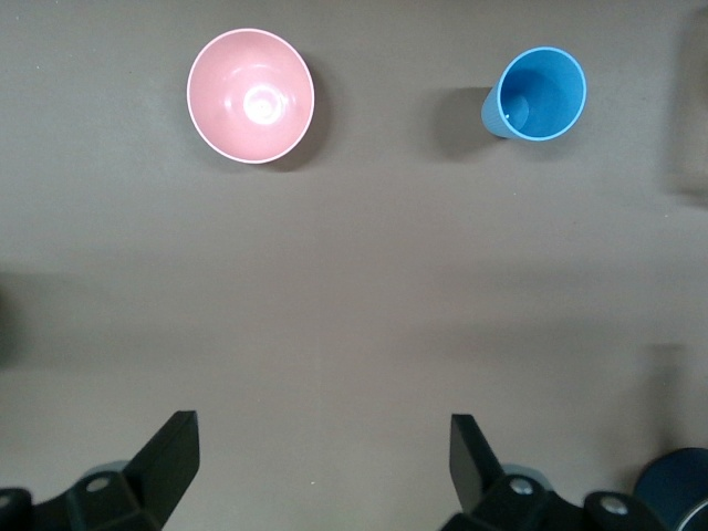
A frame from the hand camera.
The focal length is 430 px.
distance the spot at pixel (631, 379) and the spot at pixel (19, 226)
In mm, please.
818mm

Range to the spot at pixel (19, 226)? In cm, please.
53.8cm

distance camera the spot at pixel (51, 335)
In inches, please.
22.2in

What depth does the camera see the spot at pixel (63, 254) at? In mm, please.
544mm

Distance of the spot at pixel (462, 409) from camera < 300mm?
no

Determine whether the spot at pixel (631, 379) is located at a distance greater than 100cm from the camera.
no

